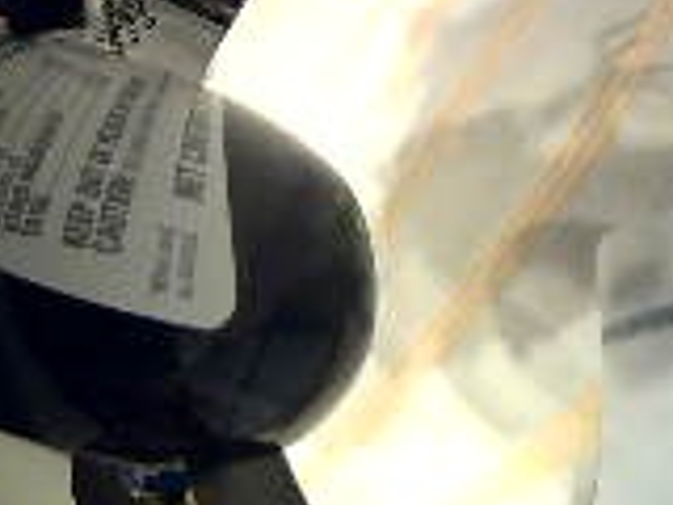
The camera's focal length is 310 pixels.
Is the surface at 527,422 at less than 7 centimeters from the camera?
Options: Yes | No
No

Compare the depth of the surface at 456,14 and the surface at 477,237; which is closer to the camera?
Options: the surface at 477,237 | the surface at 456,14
the surface at 477,237

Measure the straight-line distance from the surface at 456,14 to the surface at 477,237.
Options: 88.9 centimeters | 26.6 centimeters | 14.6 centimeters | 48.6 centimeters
14.6 centimeters

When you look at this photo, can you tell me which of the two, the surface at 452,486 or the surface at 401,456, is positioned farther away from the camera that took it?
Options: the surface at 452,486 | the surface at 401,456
the surface at 401,456

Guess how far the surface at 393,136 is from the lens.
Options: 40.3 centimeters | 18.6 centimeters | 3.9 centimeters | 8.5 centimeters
18.6 centimeters

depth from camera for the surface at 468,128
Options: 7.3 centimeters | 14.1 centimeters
14.1 centimeters

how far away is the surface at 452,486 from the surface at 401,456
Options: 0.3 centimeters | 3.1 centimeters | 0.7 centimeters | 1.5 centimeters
3.1 centimeters

